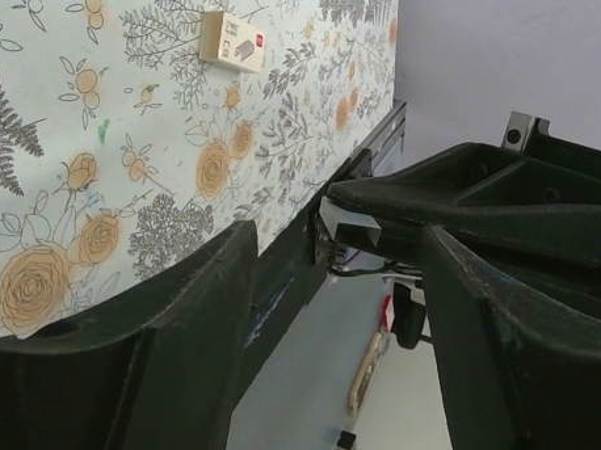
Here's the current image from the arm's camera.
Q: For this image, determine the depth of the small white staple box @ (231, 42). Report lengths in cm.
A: I'd say 32.9cm.
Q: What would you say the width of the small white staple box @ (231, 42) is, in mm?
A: About 31mm.
